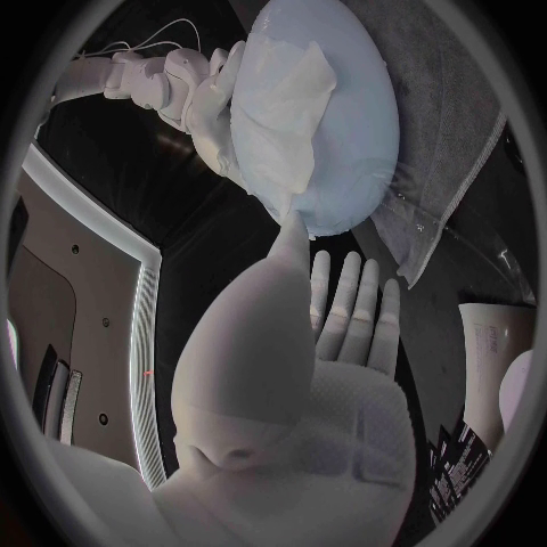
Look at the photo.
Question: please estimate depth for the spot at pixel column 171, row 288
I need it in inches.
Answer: 45.5 inches

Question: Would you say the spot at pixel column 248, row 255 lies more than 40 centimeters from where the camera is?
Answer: yes

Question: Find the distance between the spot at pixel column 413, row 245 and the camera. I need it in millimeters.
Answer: 134 millimeters

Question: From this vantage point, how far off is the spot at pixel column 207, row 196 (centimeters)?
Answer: 121.0 centimeters

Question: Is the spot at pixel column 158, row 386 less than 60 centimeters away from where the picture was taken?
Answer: no

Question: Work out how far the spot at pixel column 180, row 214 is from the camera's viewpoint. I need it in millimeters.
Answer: 1234 millimeters

